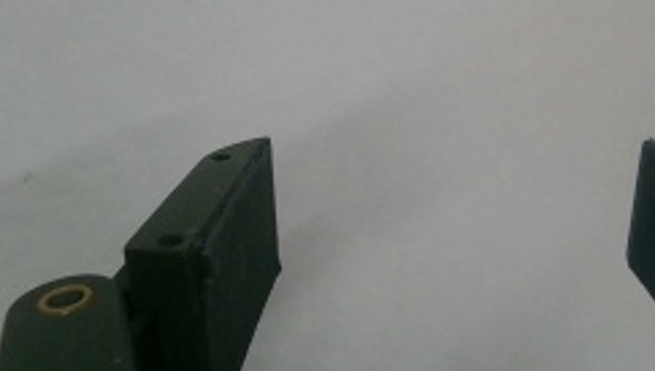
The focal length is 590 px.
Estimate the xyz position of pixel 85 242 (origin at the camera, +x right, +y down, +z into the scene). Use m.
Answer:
(-0.050, 0.012, 0.128)

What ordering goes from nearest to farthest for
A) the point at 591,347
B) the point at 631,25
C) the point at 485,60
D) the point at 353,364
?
the point at 353,364, the point at 591,347, the point at 485,60, the point at 631,25

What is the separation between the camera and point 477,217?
161mm

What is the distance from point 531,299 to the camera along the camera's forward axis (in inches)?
6.20

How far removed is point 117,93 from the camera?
0.464 feet

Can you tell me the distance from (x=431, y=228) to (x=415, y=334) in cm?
2.8

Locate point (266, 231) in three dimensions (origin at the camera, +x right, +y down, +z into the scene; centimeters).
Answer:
(-1.0, 0.8, 10.0)

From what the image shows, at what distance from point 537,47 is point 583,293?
3.28 inches

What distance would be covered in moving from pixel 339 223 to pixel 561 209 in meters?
0.072

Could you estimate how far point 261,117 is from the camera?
0.495 feet

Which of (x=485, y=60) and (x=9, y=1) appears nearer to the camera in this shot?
(x=9, y=1)

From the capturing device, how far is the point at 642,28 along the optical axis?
0.214 metres

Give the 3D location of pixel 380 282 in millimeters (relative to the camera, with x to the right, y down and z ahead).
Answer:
(13, 24, 146)

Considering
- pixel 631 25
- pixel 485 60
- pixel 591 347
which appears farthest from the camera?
pixel 631 25

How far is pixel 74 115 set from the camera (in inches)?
5.38

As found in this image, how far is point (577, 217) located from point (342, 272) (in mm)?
79

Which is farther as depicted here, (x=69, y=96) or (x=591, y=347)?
(x=591, y=347)

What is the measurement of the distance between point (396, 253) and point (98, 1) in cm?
9.5

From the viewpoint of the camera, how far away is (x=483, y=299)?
0.153m

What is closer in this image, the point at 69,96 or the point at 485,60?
the point at 69,96

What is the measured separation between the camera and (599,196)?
0.585 ft

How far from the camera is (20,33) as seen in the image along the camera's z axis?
0.139 m

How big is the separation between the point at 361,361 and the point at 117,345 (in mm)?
83
